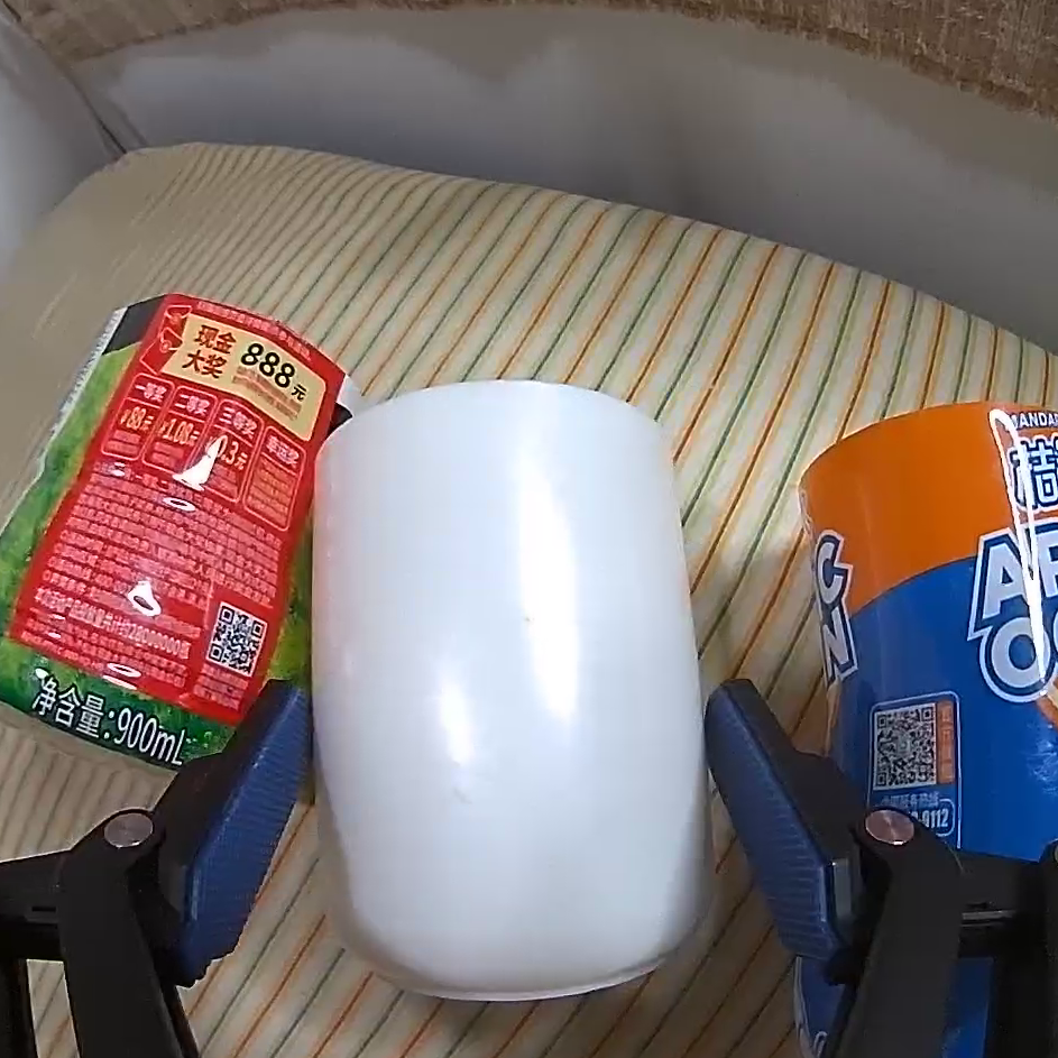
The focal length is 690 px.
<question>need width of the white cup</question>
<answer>6.2 cm wide.</answer>
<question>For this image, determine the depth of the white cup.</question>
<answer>The camera is 8.9 cm from the white cup.</answer>
